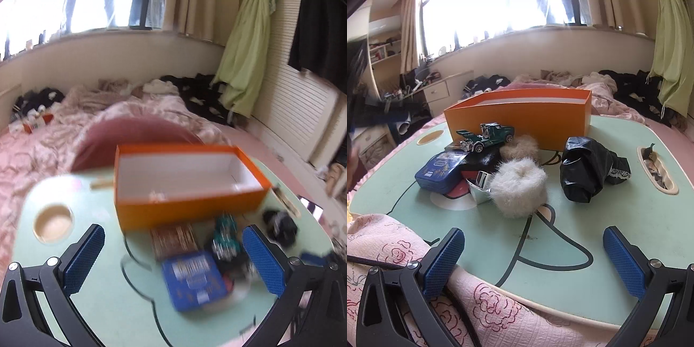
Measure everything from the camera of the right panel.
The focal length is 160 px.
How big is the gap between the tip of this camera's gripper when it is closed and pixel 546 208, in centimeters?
2.2

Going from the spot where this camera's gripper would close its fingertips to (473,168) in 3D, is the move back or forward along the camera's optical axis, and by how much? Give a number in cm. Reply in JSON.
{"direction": "forward", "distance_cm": 4.2}

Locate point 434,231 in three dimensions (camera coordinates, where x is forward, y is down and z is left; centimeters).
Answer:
(13.6, 5.4, 8.4)

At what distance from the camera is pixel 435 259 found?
0.070 metres

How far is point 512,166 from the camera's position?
0.493ft

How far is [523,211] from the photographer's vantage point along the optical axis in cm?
12.9

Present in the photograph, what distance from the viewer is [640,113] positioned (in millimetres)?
775

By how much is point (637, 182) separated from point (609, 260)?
0.100m

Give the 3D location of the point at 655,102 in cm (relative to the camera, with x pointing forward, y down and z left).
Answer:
(75.3, -50.5, -89.4)

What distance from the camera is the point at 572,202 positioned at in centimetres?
14.1

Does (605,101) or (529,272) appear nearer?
(529,272)

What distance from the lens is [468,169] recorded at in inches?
6.78

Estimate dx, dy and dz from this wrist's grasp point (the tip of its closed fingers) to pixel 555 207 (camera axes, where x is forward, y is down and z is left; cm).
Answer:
(1.4, -1.3, -1.9)

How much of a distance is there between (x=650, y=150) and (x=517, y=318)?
0.263 m

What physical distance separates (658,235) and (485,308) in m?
0.139

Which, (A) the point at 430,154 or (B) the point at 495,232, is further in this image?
(A) the point at 430,154

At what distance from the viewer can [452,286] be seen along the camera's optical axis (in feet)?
0.259

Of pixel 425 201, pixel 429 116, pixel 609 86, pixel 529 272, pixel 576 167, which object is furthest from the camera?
pixel 429 116

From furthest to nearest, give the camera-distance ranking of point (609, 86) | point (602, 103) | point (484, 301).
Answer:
1. point (609, 86)
2. point (602, 103)
3. point (484, 301)

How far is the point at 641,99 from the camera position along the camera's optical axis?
0.842 meters

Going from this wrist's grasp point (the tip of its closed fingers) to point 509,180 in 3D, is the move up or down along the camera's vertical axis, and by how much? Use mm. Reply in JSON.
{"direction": "up", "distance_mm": 37}

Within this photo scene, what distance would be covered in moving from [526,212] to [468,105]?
0.280 metres

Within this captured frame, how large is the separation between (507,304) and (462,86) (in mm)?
1765

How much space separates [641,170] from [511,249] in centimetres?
17.2

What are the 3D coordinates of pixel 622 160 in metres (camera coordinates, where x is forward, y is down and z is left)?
(0.145, -0.014, -0.105)

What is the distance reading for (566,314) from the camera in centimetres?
6.8

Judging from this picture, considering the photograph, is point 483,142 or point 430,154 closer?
point 483,142
